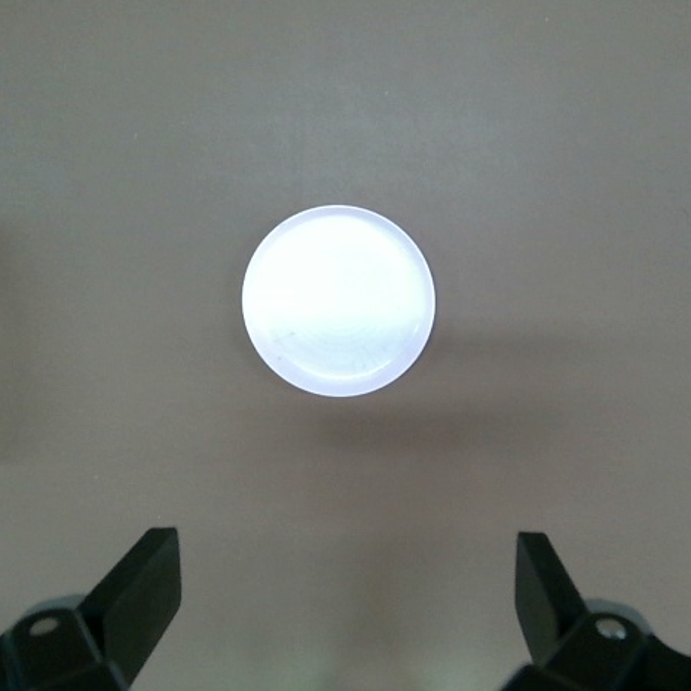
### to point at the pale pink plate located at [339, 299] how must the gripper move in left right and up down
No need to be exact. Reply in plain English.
You'd go 36 mm to the left and 49 mm up.

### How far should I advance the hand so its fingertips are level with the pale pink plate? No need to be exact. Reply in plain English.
About 406 mm along the axis.

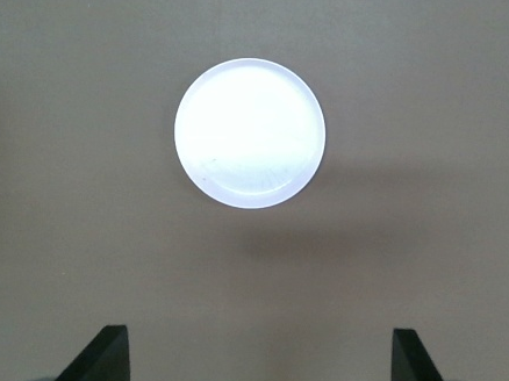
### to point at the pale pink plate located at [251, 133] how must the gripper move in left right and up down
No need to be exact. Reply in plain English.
You'd go 39 mm to the left and 67 mm up.

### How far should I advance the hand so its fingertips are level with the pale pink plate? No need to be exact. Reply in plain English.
About 408 mm along the axis.

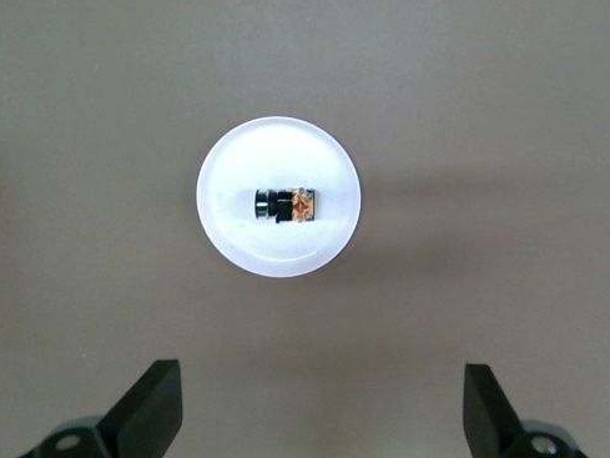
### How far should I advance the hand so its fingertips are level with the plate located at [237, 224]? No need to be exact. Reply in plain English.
About 399 mm along the axis.

